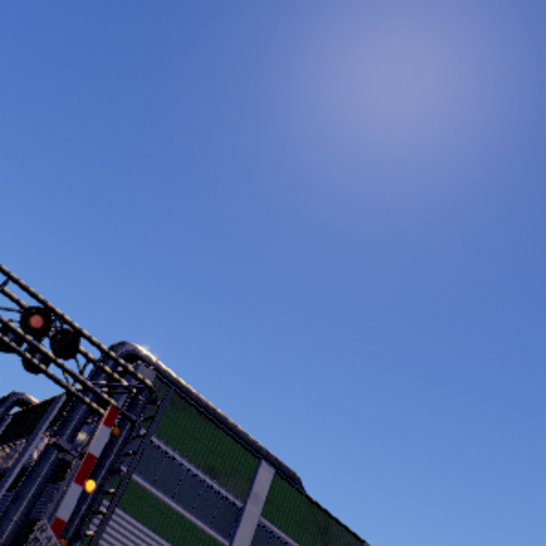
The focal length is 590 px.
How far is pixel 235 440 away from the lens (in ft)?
94.7

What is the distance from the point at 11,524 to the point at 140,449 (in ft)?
38.1

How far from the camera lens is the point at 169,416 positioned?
26781 millimetres

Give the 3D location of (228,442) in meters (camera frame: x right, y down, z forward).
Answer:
(-2.27, 8.21, 28.58)

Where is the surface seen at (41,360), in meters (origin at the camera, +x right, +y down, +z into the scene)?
(-5.55, 2.12, 13.80)

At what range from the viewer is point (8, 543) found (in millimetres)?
21398

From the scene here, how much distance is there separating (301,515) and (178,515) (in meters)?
7.39

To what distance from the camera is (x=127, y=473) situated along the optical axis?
43.3ft

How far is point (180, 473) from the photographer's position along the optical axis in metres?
26.4

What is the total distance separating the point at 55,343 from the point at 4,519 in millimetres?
12940

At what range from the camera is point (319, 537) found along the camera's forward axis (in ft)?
101

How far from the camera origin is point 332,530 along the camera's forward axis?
103 feet

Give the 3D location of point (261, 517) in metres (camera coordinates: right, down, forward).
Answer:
(-0.69, 11.67, 28.56)

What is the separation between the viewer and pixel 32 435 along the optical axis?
101 feet

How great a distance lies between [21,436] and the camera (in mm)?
32704
